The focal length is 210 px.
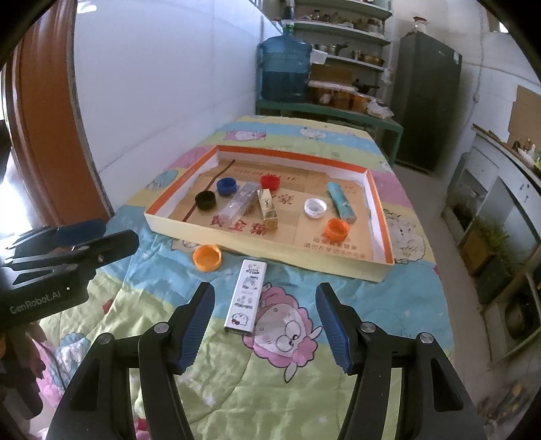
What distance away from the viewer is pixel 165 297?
0.188 m

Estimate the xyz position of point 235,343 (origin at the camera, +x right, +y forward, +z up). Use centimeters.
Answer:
(-2.7, 16.2, -9.7)

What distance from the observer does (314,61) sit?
0.988 metres

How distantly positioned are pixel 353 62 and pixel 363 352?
2.299 meters

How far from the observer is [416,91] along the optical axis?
120.5 cm

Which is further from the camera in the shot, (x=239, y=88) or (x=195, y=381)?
(x=239, y=88)

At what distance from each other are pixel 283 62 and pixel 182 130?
788 millimetres

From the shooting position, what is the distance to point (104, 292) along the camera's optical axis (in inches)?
7.10

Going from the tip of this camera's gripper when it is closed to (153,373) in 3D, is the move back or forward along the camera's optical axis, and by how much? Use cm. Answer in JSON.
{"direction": "back", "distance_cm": 8.1}

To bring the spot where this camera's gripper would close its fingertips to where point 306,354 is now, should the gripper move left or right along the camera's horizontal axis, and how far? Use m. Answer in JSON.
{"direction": "right", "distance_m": 0.033}

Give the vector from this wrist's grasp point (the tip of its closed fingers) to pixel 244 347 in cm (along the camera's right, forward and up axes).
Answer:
(-2.0, 3.0, -6.3)

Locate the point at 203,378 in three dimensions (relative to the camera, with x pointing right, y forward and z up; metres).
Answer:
(-0.052, 0.136, -0.121)

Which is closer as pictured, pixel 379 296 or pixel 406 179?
pixel 379 296

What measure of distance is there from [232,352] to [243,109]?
903 mm

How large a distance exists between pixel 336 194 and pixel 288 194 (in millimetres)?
73

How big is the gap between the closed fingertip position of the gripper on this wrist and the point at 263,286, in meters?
0.077

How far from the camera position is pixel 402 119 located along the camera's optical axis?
144.6 centimetres

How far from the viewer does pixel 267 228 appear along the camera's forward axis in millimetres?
260

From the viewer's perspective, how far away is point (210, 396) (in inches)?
4.91

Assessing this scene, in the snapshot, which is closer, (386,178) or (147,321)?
(147,321)

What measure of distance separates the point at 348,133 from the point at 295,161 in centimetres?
37.7

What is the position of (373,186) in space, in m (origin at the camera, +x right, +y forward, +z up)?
(0.171, 0.298, 0.072)

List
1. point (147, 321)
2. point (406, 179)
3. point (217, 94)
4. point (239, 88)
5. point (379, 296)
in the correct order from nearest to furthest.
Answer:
point (147, 321), point (379, 296), point (217, 94), point (239, 88), point (406, 179)

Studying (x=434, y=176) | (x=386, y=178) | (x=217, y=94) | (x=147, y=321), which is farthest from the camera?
(x=434, y=176)

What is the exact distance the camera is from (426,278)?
0.679 feet

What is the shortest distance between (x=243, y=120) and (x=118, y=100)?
50.6cm

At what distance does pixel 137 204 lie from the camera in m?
0.295
